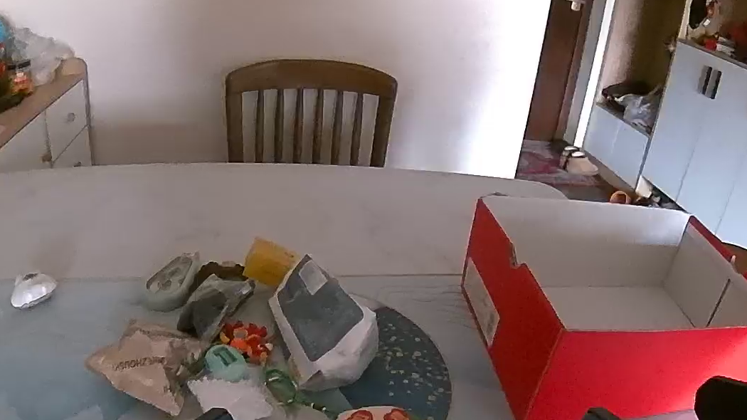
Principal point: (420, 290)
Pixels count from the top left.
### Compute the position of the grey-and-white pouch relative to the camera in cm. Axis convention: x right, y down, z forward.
(-6.9, 3.4, 43.2)

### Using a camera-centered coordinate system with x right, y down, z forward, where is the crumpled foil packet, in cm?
(-20.3, 6.2, 37.8)

